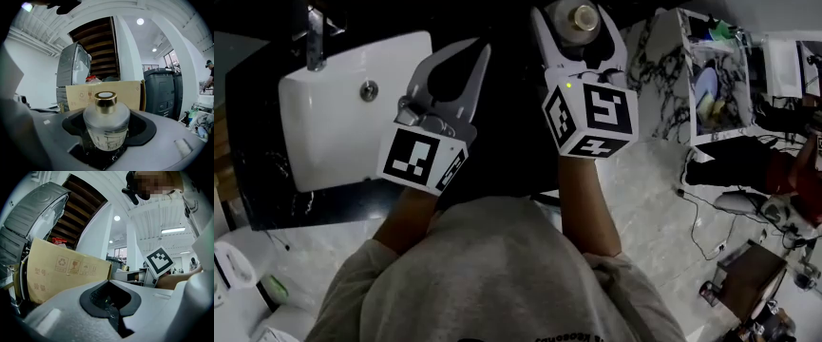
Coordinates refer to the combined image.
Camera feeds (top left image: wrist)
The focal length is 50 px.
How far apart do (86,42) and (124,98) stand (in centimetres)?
184.2

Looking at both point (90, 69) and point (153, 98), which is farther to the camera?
point (90, 69)

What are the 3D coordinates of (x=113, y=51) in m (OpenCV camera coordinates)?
(0.185, -1.042, 1.412)

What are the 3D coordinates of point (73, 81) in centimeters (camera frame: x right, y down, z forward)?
(-50.2, -4.9, 64.9)

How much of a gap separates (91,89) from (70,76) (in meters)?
0.603

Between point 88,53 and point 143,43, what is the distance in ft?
13.405

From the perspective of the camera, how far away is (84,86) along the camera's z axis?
0.278 meters

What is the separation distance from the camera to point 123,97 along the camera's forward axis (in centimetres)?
25.0

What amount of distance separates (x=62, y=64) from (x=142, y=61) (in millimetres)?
6454

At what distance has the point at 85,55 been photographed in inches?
36.67

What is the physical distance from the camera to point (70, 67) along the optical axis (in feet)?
2.112

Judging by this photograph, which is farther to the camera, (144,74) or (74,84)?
(74,84)

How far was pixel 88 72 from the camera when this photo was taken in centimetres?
98.1

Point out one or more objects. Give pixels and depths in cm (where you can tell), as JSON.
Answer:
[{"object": "bottle", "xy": [106, 128]}, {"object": "shiny gold cap", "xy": [105, 100], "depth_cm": 6.9}]

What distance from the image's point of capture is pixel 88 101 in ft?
0.919

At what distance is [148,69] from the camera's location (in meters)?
0.542

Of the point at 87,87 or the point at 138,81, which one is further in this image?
the point at 87,87

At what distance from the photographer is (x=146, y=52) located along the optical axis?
3.363 meters
